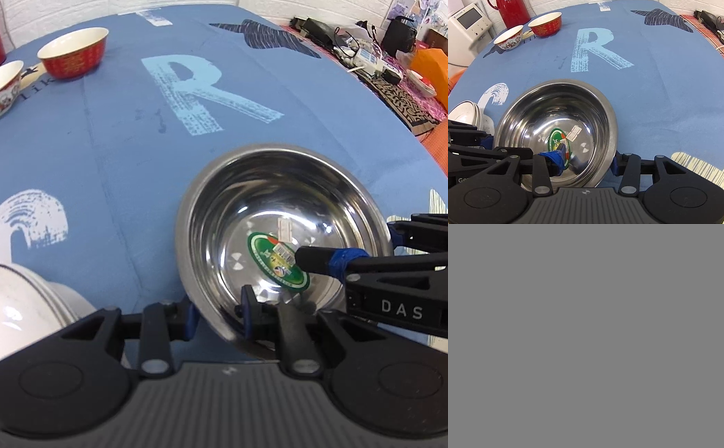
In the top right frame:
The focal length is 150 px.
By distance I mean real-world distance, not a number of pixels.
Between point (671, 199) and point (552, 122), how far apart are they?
0.154 m

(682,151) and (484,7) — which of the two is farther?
(484,7)

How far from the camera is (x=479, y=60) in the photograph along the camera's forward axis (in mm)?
460

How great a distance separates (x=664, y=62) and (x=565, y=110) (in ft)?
0.674

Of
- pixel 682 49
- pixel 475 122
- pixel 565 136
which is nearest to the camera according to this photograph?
pixel 565 136

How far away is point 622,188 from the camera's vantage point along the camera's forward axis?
2.31 inches

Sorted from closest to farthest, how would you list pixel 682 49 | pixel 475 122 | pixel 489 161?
pixel 489 161, pixel 475 122, pixel 682 49

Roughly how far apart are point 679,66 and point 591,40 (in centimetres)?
20.7

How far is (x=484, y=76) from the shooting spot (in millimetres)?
353

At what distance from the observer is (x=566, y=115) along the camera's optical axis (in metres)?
0.174

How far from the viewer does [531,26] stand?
0.349 metres

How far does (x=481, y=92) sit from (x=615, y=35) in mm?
370

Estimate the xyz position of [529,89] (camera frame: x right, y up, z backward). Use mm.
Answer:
(-66, 27, -165)

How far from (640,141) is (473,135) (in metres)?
0.203

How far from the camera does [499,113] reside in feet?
0.802

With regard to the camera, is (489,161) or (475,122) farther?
(475,122)

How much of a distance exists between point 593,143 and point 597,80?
12.3 cm

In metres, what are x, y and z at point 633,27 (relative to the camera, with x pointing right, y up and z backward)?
(0.129, 0.231, -0.338)

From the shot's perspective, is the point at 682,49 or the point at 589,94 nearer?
the point at 589,94

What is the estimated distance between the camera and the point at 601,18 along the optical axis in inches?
16.16

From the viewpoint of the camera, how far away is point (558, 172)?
4.03 inches

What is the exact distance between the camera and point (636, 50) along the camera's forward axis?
10.68 inches

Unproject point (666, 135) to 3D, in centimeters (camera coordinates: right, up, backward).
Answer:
(10.0, -2.9, -16.3)
